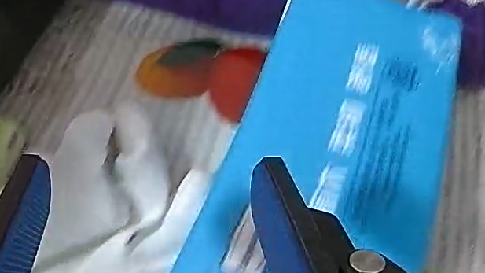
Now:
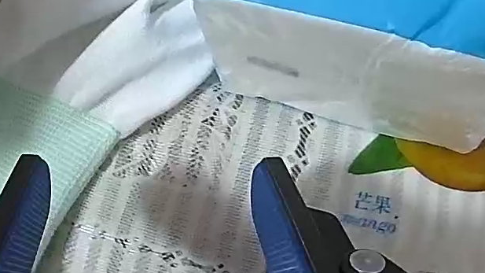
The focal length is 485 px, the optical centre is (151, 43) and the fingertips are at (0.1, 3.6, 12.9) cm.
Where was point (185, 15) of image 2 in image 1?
[154, 245]
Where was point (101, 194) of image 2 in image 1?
out of view
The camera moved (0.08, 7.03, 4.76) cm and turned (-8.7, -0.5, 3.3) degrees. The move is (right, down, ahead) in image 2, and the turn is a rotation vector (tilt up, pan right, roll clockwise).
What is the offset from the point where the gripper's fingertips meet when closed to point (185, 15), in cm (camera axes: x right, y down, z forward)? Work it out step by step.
Same point in image 1: (154, 245)
Lens distortion: too large to triangulate
Depth by eye ~ 16.9 cm
Right of the camera = (x - centre x) * depth / focal length = (185 - 151) * 16.9 / 485 = 1.2 cm
Down from the camera = (y - centre y) * depth / focal length = (15 - 43) * 16.9 / 485 = -1.0 cm
From the fingertips = (right, down, depth) - fingertips = (1.2, -1.0, 16.9) - (0.1, 3.6, 12.9) = (1.1, -4.6, 4.0) cm
Between the fingers? no
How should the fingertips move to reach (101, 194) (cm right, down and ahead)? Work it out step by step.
Same point in image 1: out of view, so can't triangulate
Depth by eye ~ 15.1 cm
Right of the camera ~ -1.6 cm
Down from the camera ~ 4.9 cm
From the fingertips = (right, down, depth) - fingertips = (-1.6, 4.9, 15.1) - (0.1, 3.6, 12.9) = (-1.7, 1.3, 2.2) cm
Between the fingers? no
